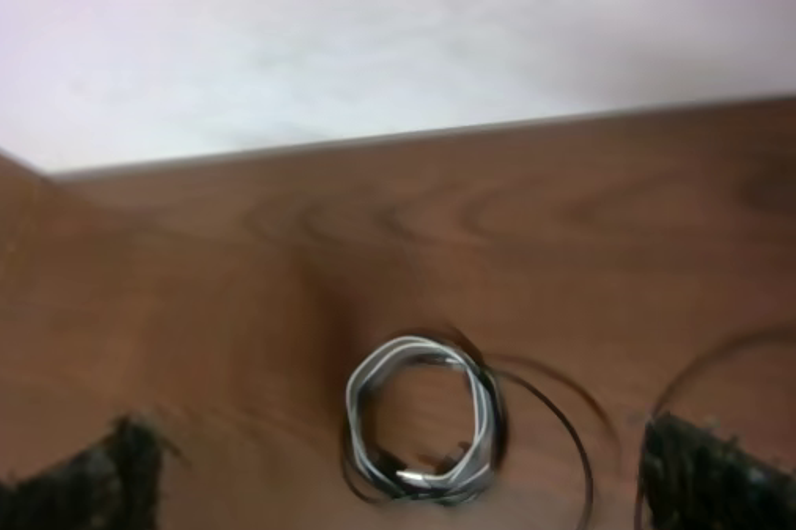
Lateral offset direction of the coil seen at 425,415 relative to the TCP: left or right? -> right
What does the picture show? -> A blurry view of a coiled grey and black cable on a brown wood-grain surface, with dark gripper fingers at the lower corners.
remaining TCP advance to the coil seen at 425,415? I need it in centimetres. Digits only. -> 30.3
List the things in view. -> Coiled cable, wood-grain surface, two dark gripper fingers, pale area at the top
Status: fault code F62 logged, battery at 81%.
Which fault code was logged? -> The logged fault code is F62.
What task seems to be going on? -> Possibly reaching for a coiled cable
